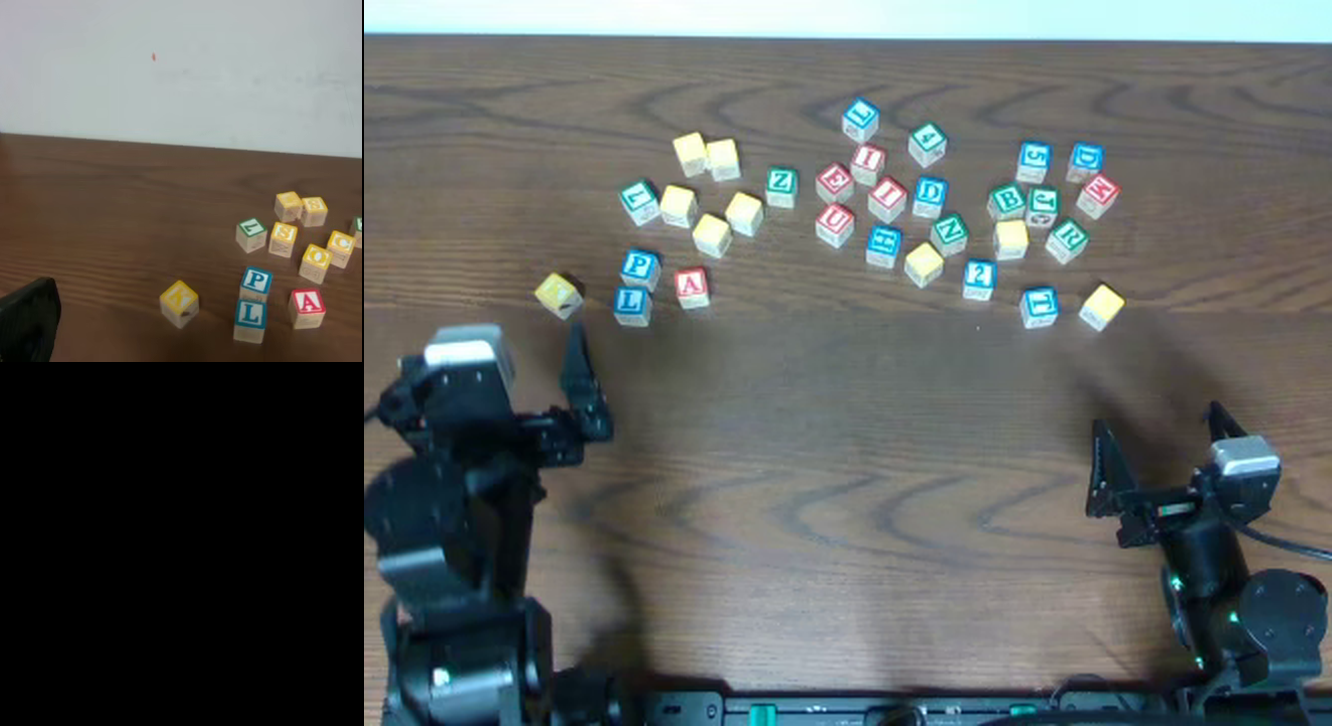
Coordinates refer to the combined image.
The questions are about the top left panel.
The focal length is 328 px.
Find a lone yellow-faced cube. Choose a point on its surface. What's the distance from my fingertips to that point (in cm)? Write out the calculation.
Where the fingertips would meet: pixel (214, 296), depth ≈ 9.5 cm
Lone yellow-faced cube: pixel (180, 301), depth ≈ 34.0 cm
Ahead = object depth - fingertip depth = 34.0 - 9.5 = 24.5 cm
Right of the fingertips ≈ -3.8 cm
Down from the fingertips ≈ 9.1 cm
Distance = √(ahead² + right² + down²) = √(24.5² + (-3.8)² + 9.1²) = 26.4 cm
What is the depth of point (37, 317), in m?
0.09
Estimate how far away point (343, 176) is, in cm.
56.6
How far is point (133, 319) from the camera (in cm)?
35.5
